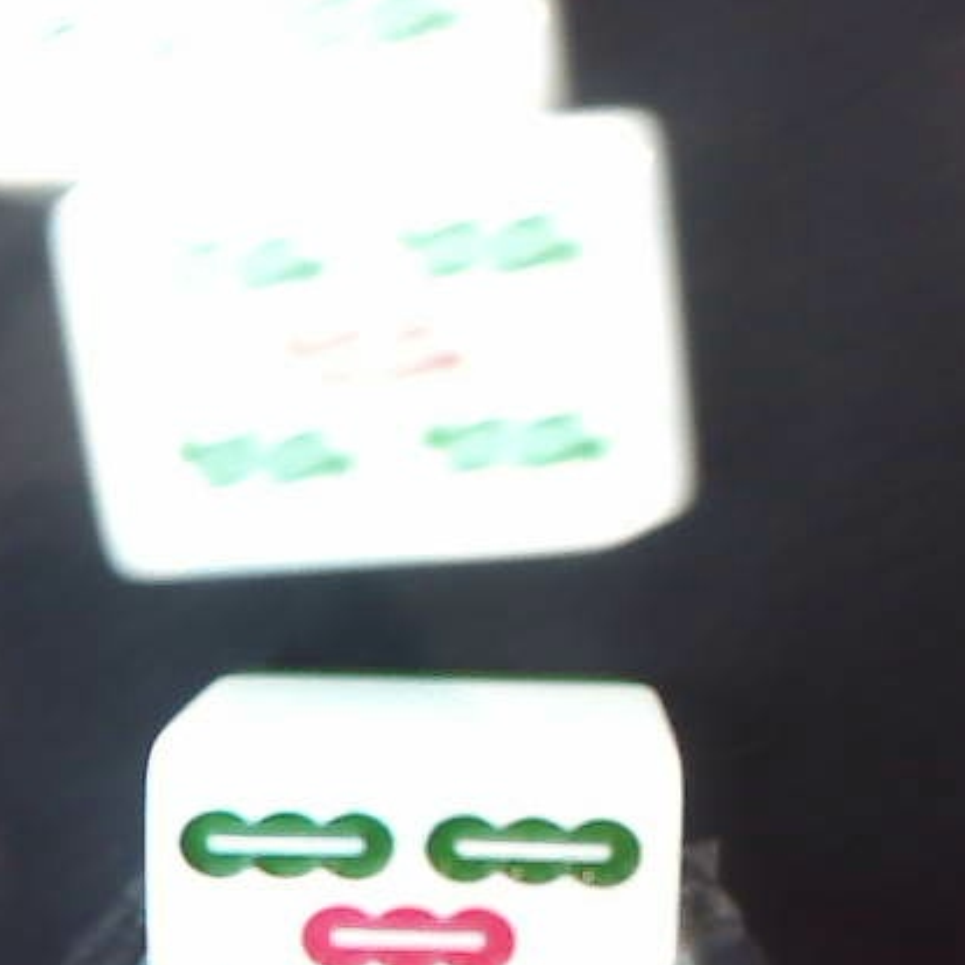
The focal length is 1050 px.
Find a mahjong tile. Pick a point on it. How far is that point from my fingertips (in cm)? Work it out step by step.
Where the fingertips would meet: at (424, 907), depth ≈ 9.5 cm
Mahjong tile: at (413, 868), depth ≈ 8.8 cm
Forward = object depth - fingertip depth = 8.8 - 9.5 = -0.7 cm
Right of the fingertips ≈ 0.0 cm
Down from the fingertips ≈ -0.6 cm
Distance = √(forward² + right² + down²) = √((-0.7)² + 0.0² + (-0.6)²) = 0.9 cm
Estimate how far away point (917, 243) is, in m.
0.098
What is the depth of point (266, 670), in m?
0.108
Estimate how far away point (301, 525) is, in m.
0.083
